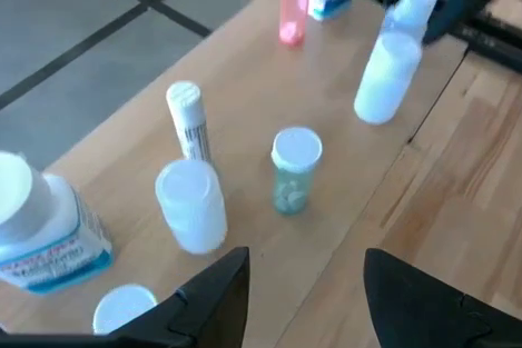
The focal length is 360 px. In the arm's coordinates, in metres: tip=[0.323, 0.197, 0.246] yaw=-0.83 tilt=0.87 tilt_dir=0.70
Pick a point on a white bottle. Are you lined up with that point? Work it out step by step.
White bottle: pixel (27, 228)
Where the gripper would land if lowered straight down: (289, 334)
Offset right in the image ≈ -0.120 m
Offset up in the image ≈ 0.031 m
Image right, in the arm's axes = (cos(yaw), sin(yaw)) = (cos(-0.83), sin(-0.83)) = (0.675, -0.738)
Image up, in the arm's axes = (-sin(yaw), cos(yaw)) = (0.738, 0.675)
Move = offset right × image right + offset up × image up = -0.120 × (0.675, -0.738) + 0.031 × (0.738, 0.675) = (-0.058, 0.109) m
Goal = tip + move = (0.323, 0.197) + (-0.058, 0.109) = (0.265, 0.306) m
Distance to move = √((-0.058)² + 0.109²) = 0.123 m
Lined up (within 0.02 m)? 0.123 ≥ 0.02, so no
